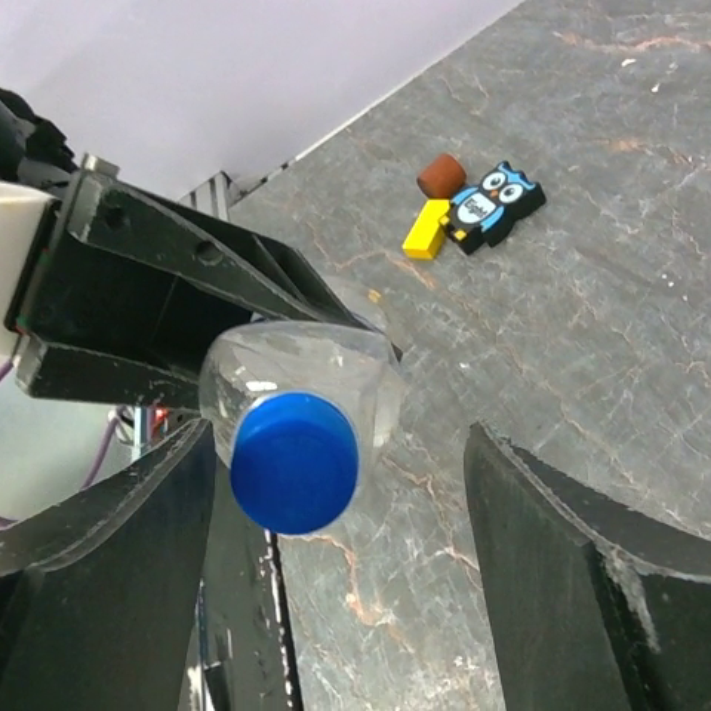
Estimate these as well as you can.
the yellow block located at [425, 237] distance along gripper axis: 299 mm
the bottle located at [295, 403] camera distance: 147 mm
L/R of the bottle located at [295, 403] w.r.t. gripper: Left
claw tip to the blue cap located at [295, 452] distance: 13 mm
